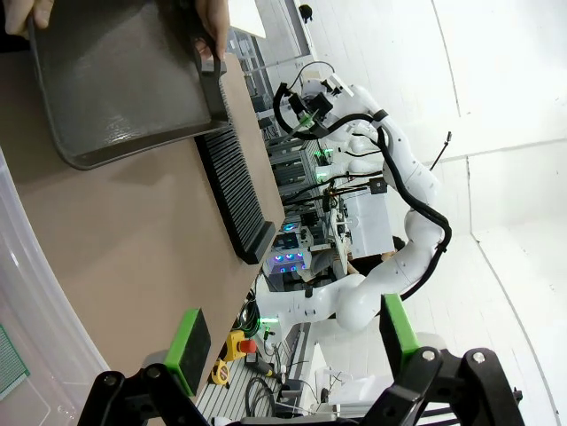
- Is point (423, 76) nearer to the camera than point (143, 239), or the other way round?
- point (143, 239)
- I want to know how far point (261, 222) is from the camera. [metres]
- 0.87 metres
- What's the depth of point (349, 262) in this frame (metres)?
- 3.26 metres
- Compute the depth of point (57, 61) in camera coordinates. [metres]
- 0.29 metres
- From point (522, 289), how far is point (423, 76) (metres)?
- 3.09 metres
